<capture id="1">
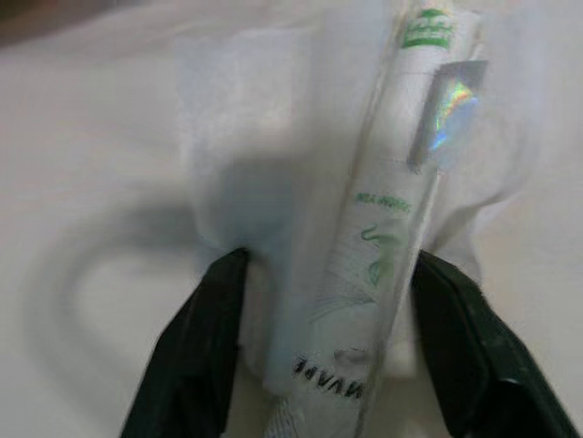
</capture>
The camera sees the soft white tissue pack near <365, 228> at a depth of 0.096 metres.
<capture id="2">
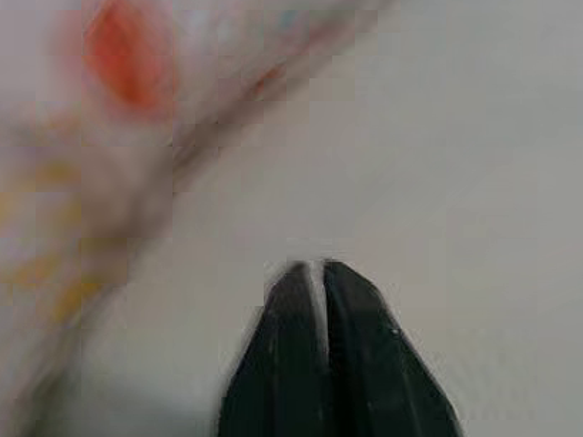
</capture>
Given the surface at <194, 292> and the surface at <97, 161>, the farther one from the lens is the surface at <194, 292>.
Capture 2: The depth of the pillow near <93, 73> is 0.205 metres.
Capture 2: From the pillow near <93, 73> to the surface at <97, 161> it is 0.033 metres.
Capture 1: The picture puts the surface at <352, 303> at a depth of 0.092 metres.
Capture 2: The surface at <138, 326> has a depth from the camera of 0.246 metres.
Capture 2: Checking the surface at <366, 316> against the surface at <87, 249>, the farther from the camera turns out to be the surface at <87, 249>.
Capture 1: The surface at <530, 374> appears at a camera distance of 0.067 metres.
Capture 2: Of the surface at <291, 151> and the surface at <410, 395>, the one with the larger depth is the surface at <291, 151>.
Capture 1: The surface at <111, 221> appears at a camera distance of 0.098 metres.
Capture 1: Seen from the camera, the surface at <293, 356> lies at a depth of 0.085 metres.
